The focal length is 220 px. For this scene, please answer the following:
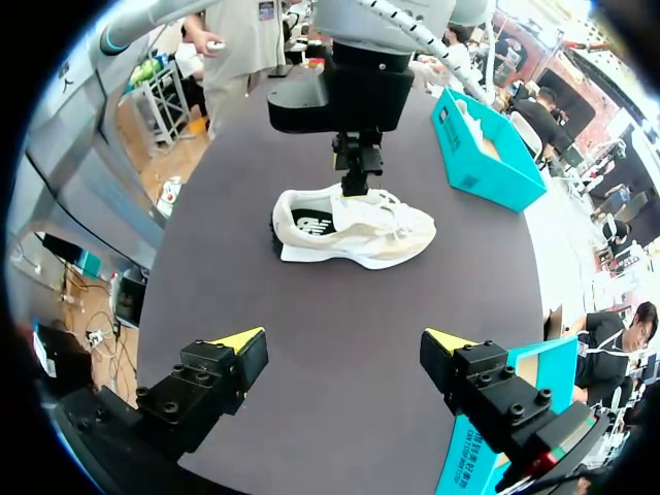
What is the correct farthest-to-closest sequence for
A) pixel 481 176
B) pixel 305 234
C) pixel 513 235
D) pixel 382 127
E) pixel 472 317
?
pixel 513 235 > pixel 481 176 > pixel 472 317 > pixel 305 234 > pixel 382 127

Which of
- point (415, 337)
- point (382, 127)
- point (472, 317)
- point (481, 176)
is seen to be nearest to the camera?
point (382, 127)

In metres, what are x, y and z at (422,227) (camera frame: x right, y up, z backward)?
(0.133, 0.045, -0.357)

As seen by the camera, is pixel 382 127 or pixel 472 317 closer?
pixel 382 127

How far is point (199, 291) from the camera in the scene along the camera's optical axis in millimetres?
319

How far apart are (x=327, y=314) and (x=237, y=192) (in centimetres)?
30.5

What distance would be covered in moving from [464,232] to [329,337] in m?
0.376

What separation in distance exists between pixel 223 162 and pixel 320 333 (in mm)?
438

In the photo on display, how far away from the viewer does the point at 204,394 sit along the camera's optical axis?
4.8 centimetres

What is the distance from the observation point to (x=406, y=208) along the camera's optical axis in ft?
1.156

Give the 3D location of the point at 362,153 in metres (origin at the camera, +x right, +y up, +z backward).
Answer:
(0.015, 0.087, -0.173)

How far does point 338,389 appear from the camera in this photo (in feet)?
0.989

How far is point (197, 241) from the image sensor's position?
35.0 cm

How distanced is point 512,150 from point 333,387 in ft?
2.891

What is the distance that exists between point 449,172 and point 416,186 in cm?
12.8

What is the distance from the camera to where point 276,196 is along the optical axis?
41.0 centimetres

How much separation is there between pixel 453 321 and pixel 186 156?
2.012 metres

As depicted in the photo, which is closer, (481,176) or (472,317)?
(472,317)

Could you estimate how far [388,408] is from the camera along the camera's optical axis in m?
0.297

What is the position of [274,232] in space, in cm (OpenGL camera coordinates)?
(-12.8, 3.9, -38.1)

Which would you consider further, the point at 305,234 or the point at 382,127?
the point at 305,234

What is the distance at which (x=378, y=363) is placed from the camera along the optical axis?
0.326m

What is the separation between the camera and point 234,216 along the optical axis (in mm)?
382
